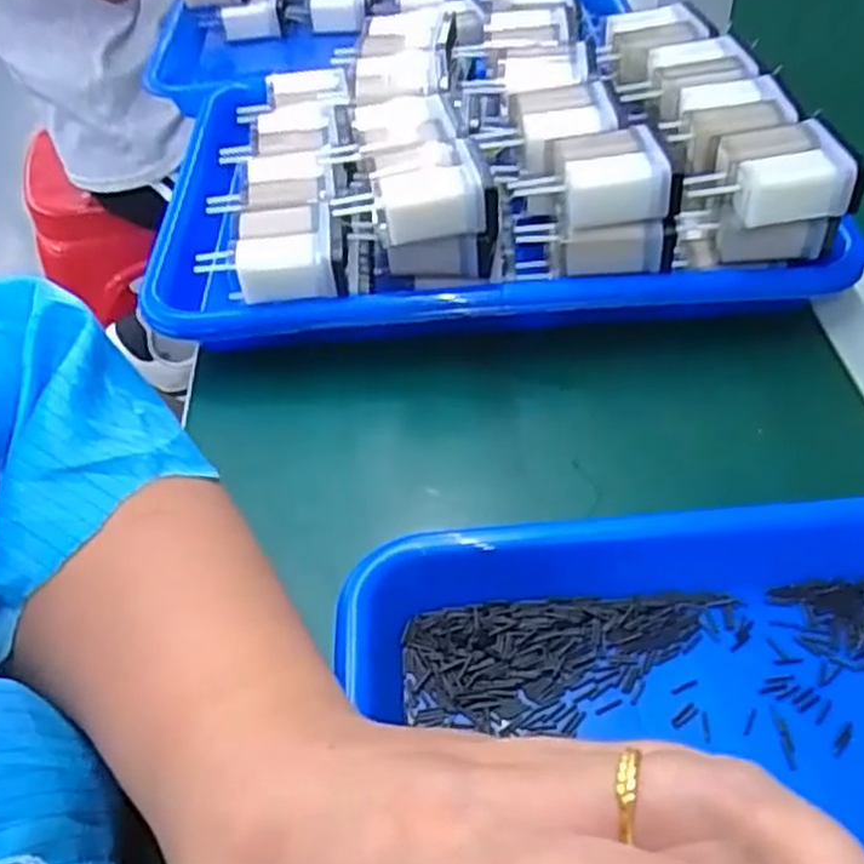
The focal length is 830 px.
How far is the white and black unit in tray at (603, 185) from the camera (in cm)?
35.7
